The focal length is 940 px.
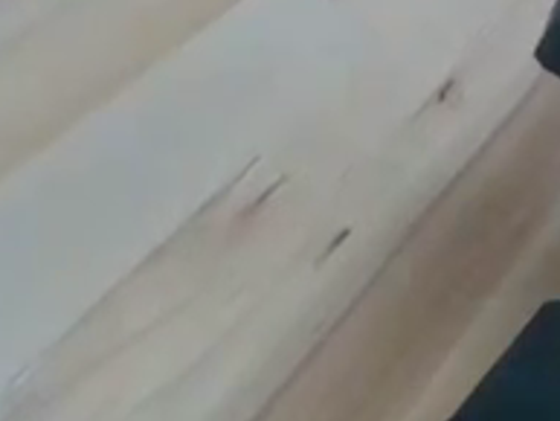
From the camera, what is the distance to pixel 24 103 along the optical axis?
0.992 feet

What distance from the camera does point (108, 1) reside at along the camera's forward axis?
325mm

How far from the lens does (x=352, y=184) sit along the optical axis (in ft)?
1.037

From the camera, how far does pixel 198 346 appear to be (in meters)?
0.280

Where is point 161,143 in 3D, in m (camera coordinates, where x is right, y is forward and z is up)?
(-0.035, 0.307, 0.021)

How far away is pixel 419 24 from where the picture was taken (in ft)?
1.158

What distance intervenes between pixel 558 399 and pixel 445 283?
0.236m

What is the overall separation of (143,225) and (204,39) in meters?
0.071

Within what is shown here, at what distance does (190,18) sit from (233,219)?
0.245 ft

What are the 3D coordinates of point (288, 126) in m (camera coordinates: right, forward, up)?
(0.004, 0.320, 0.028)

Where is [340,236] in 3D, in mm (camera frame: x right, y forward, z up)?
(20, 306, -8)

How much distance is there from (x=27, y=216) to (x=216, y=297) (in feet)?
0.184

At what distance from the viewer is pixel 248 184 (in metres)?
0.307

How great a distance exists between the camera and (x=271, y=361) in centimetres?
28.3

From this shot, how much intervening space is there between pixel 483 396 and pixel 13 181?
0.233 metres

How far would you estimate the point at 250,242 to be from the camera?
0.977 feet

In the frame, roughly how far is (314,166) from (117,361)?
88 millimetres

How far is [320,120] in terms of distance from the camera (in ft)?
1.063
